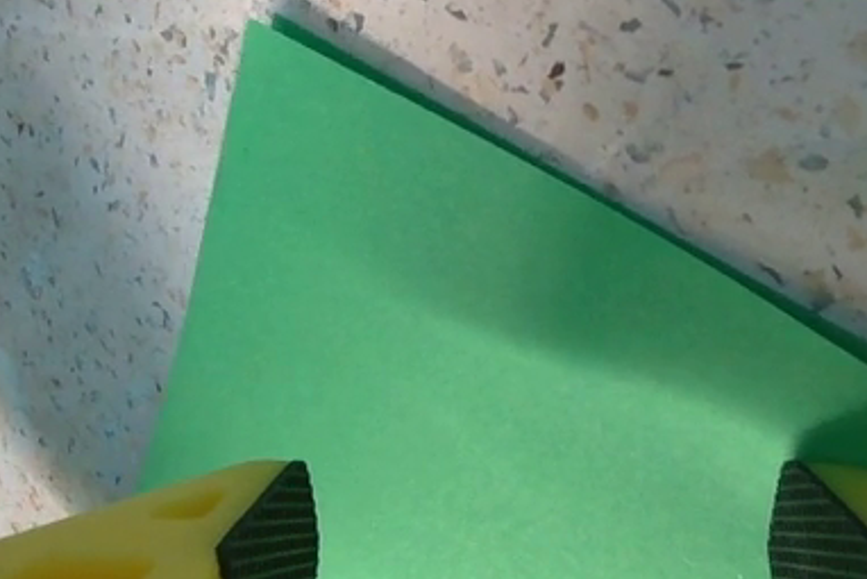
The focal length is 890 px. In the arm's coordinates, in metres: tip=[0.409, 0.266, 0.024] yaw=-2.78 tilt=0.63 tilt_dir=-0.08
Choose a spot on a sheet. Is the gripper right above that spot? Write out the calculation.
Sheet: at (509, 391)
Going straight down, the gripper lands at: (609, 451)
Offset right in the picture ≈ -0.015 m
Offset up in the picture ≈ 0.003 m
Picture right, in the arm's axes = (cos(yaw), sin(yaw)) = (cos(-2.78), sin(-2.78)) = (-0.935, -0.354)
Picture up, in the arm's axes = (-sin(yaw), cos(yaw)) = (0.354, -0.935)
Move = offset right × picture right + offset up × picture up = -0.015 × (-0.935, -0.354) + 0.003 × (0.354, -0.935) = (0.015, 0.003) m
Target = tip + move = (0.409, 0.266) + (0.015, 0.003) = (0.424, 0.269) m
Length of the move = √(0.015² + 0.003²) = 0.015 m
Lined up (within 0.02 m)? 0.015 < 0.02, so yes
